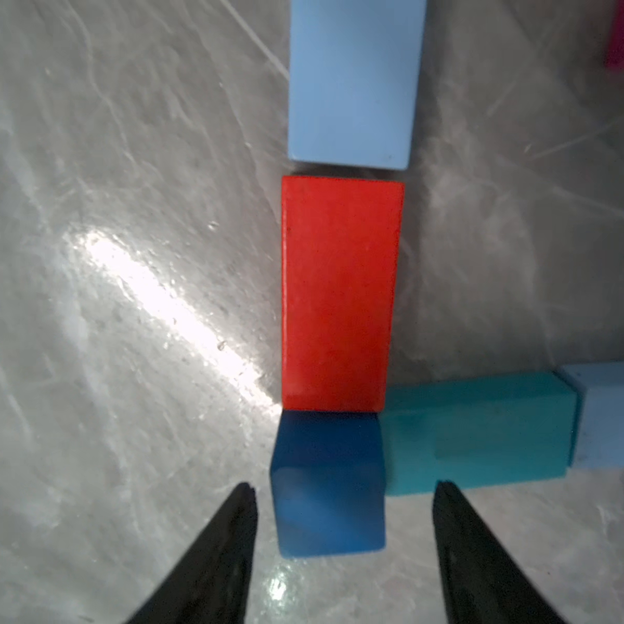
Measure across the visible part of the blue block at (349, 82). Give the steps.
Physical size ≈ 2.8 cm
Opposite edges: (289, 81), (416, 84)
Size in pixels = √((416 − 289)² + (84 − 81)²) = 127 px
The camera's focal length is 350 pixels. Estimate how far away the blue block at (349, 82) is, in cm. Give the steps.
Depth = focal length × physical size / size in pixels = 350 × 2.8 / 127 = 7.7 cm
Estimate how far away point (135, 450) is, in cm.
12.1
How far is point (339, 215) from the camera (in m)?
0.085
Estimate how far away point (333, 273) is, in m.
0.090
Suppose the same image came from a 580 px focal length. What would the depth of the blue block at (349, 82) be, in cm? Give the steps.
Depth = focal length × physical size / size in pixels = 580 × 2.8 / 127 = 12.8 cm
